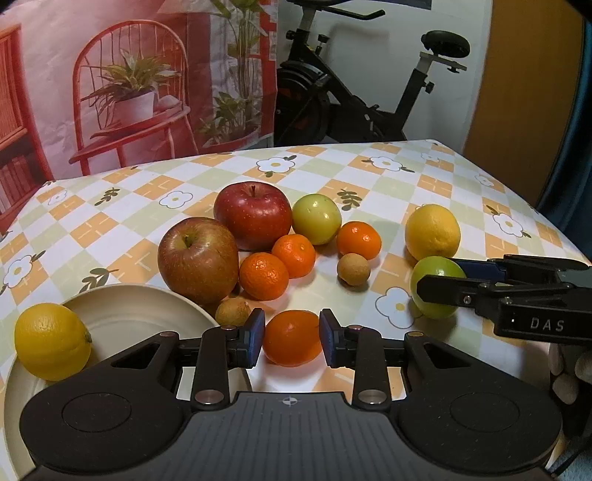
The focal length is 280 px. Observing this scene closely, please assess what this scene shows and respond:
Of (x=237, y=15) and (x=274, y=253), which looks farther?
(x=237, y=15)

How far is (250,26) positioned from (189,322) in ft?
4.028

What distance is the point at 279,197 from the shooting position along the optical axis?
0.250 metres

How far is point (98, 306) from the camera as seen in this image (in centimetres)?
18.6

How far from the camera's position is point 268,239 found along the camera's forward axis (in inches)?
9.60

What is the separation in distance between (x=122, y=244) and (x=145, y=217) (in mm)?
53

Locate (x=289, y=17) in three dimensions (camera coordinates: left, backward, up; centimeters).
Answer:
(0.8, -105.1, 119.4)

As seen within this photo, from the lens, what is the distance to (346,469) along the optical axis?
0.039m

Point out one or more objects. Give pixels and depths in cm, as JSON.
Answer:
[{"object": "floral checked tablecloth", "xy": [370, 178], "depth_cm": 40.0}]

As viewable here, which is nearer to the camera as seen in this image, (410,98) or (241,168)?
(241,168)

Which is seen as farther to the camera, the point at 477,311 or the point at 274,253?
the point at 274,253

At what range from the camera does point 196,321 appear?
18.3cm

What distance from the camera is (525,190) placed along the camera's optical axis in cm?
67.4

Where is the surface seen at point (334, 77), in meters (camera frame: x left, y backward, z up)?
(-0.214, -1.152, 0.845)

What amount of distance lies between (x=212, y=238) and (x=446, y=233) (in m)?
0.202

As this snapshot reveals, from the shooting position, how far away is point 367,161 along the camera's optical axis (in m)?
0.445

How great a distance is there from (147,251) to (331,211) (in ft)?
0.636

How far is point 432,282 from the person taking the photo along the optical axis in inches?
6.96
